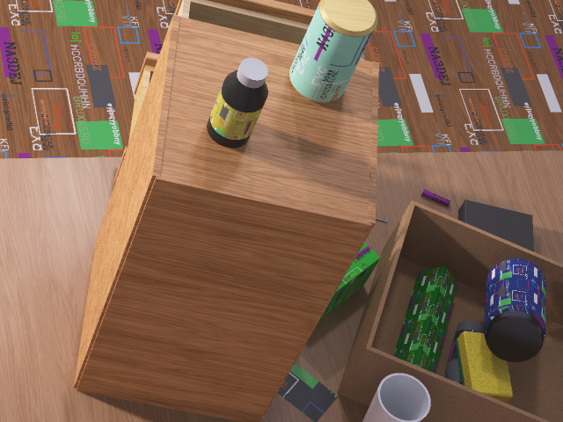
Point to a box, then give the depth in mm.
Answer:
[427, 318], 2200 mm

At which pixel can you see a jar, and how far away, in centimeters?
(515, 310), 212.1 centimeters

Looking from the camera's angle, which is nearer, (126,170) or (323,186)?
(323,186)

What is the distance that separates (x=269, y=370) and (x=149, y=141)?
0.358 m

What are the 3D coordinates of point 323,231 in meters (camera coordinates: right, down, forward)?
(0.045, 0.022, 1.751)

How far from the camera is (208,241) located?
1.777m

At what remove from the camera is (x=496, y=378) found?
85.07 inches

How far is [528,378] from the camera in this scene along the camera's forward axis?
7.410 ft

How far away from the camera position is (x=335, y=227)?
5.719ft

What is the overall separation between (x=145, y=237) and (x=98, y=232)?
15.87 inches

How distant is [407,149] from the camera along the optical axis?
3493mm

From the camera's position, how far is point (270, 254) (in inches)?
70.48

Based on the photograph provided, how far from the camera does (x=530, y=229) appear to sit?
2380 millimetres

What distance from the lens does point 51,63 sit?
335.1 centimetres

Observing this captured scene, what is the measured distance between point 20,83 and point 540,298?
1479 mm

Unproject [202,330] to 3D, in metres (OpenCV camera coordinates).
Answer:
(-0.093, 0.141, 1.922)

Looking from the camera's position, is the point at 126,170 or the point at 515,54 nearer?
the point at 126,170

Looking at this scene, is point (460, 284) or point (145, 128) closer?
point (145, 128)

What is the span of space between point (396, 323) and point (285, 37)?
51.0 centimetres
